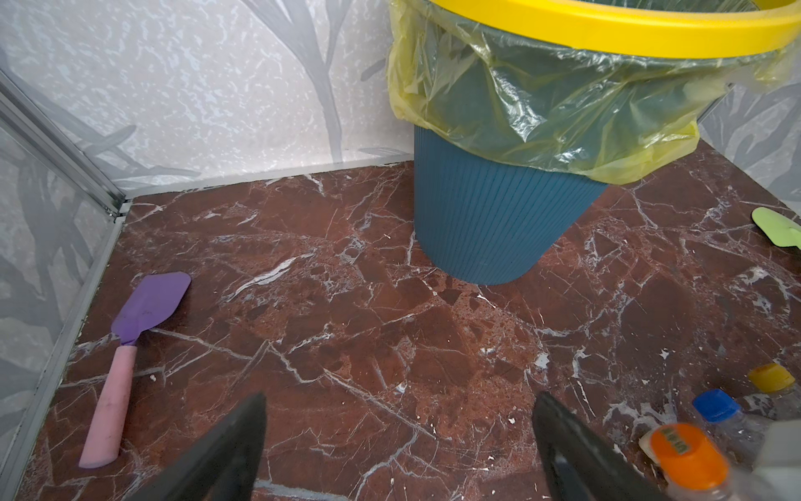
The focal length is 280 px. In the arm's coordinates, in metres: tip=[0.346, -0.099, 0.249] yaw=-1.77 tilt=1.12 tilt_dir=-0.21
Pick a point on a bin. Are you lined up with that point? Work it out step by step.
Bin: pixel (552, 96)
Going straight down, the gripper lands at: (391, 456)
Offset right in the picture ≈ 0.087 m
Offset up in the picture ≈ 0.142 m
Picture right, in the arm's axes = (cos(yaw), sin(yaw)) = (cos(-1.77), sin(-1.77)) = (-0.198, -0.980)
Picture up, in the arm's axes = (-sin(yaw), cos(yaw)) = (0.980, -0.198)
Move = offset right · picture right + offset up · picture up = 0.087 · (-0.198, -0.980) + 0.142 · (0.980, -0.198) = (0.122, -0.113) m
Goal = tip + move = (0.346, -0.099) + (0.122, -0.113) = (0.468, -0.212) m
Distance to move = √(0.122² + (-0.113)²) = 0.166 m
Lined up (within 0.02 m)? 0.166 ≥ 0.02, so no
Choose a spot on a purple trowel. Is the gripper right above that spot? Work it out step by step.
Purple trowel: pixel (154, 299)
Going straight down, the gripper lands at: (391, 456)
Offset right in the picture ≈ -0.298 m
Offset up in the picture ≈ 0.151 m
Picture right, in the arm's axes = (cos(yaw), sin(yaw)) = (cos(-1.77), sin(-1.77)) = (-0.198, -0.980)
Picture up, in the arm's axes = (-sin(yaw), cos(yaw)) = (0.980, -0.198)
Move = offset right · picture right + offset up · picture up = -0.298 · (-0.198, -0.980) + 0.151 · (0.980, -0.198) = (0.207, 0.262) m
Goal = tip + move = (0.346, -0.099) + (0.207, 0.262) = (0.553, 0.163) m
Distance to move = √(0.207² + 0.262²) = 0.334 m
Lined up (within 0.02 m)? 0.334 ≥ 0.02, so no
